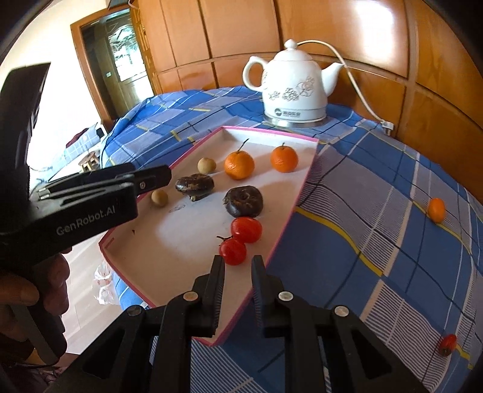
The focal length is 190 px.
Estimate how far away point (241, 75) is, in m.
0.594
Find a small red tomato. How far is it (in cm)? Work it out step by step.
Position in the image: (245, 228)
Edge pixels: (230, 230), (262, 230)
Span in the image = 262 − 230 = 32 px
Actual span ≈ 3.1 cm
Distance from the camera = focal length × actual span ÷ span in the image = 190 × 3.1 ÷ 32 = 18.4 cm
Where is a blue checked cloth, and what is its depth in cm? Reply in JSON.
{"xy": [361, 245], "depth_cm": 16.8}
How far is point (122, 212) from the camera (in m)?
0.082
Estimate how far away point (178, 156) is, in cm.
32.3
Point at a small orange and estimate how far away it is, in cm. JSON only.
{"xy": [284, 158], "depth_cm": 23.6}
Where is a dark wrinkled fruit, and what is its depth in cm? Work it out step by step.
Position in the image: (244, 201)
Edge pixels: (223, 201), (262, 201)
Span in the image = 262 − 223 = 39 px
Actual span ≈ 4.3 cm
Distance from the camera = focal length × actual span ÷ span in the image = 190 × 4.3 ÷ 39 = 20.9 cm
